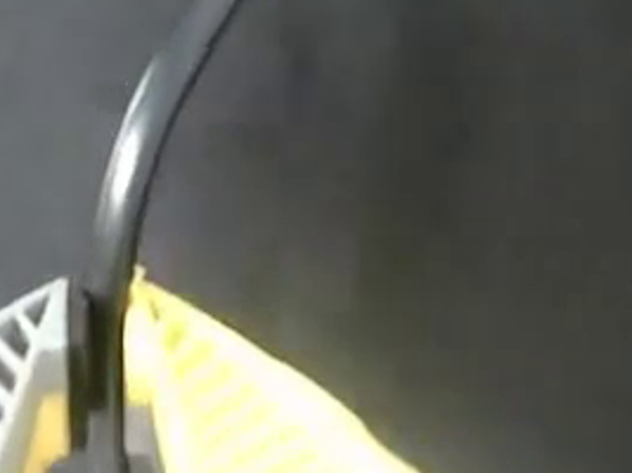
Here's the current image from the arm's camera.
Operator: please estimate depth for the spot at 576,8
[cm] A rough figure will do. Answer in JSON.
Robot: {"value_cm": 14}
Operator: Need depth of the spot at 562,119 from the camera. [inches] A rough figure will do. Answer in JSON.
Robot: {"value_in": 6}
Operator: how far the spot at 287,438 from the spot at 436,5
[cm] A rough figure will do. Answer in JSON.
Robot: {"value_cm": 7}
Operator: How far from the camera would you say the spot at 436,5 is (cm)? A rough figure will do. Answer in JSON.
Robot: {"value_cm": 14}
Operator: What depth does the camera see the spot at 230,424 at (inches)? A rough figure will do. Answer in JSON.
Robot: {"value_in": 4}
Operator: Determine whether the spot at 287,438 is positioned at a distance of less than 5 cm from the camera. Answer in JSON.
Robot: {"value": false}
